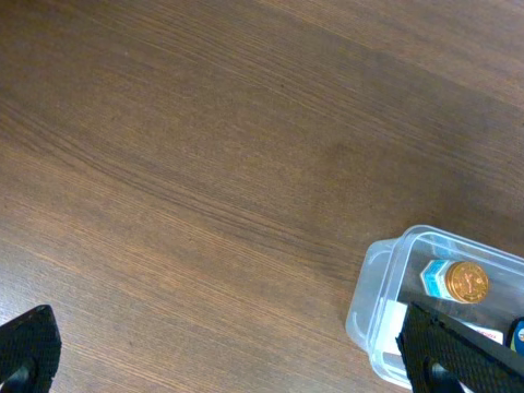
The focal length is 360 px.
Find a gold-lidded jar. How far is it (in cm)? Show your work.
Position in the image: (466, 276)
Opposite edges: (445, 282), (488, 282)
Size in the image = 488 - 445 = 43 px
Actual size ≈ 4.2 cm
Depth = focal length × actual size / size in the image = 360 × 4.2 / 43 = 35.2 cm
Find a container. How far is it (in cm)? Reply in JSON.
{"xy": [383, 289], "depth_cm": 30.1}
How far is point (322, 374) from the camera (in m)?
0.38
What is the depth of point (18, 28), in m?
0.42
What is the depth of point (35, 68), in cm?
41.0
